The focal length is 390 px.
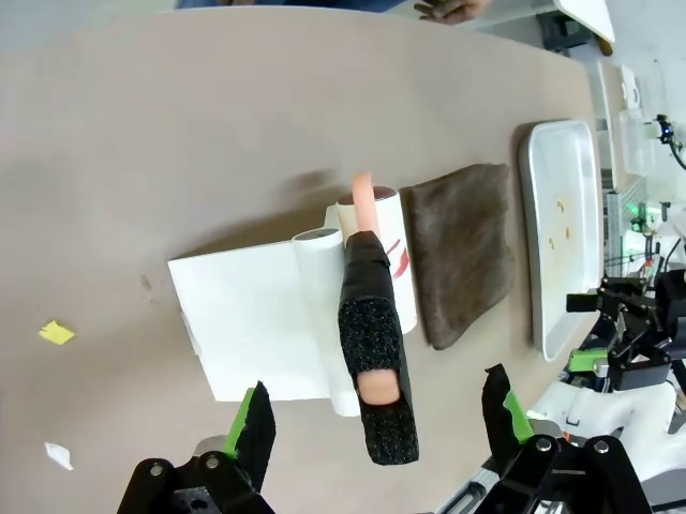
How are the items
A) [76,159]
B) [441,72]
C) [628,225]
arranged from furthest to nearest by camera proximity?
[628,225], [441,72], [76,159]

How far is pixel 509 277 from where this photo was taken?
44.7 cm

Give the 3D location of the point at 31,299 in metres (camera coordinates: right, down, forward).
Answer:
(-0.178, 0.021, 0.172)

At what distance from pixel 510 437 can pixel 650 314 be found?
0.340 meters

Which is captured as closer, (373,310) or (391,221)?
(373,310)

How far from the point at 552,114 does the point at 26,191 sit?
2.177 ft

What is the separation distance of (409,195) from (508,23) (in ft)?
8.155

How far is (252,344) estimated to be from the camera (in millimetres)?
229

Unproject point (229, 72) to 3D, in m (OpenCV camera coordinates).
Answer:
(-0.076, -0.127, 0.232)

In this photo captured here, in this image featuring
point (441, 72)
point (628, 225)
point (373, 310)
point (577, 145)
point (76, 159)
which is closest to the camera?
point (373, 310)

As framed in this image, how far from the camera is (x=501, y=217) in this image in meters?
0.423

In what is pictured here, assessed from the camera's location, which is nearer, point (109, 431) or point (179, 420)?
point (109, 431)

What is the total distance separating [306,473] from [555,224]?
1.681ft

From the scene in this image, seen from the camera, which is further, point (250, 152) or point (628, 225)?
point (628, 225)

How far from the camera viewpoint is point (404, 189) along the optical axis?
1.112ft

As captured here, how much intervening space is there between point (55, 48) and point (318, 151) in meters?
0.201

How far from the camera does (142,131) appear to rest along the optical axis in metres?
0.203

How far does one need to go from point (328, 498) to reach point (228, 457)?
296mm

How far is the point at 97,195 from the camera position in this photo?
7.56 inches

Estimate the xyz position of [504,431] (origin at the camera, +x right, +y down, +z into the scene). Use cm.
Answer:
(4.7, 4.9, 9.9)

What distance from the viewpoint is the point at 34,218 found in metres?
0.170

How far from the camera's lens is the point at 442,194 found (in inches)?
13.92

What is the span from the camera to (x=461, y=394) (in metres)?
0.438
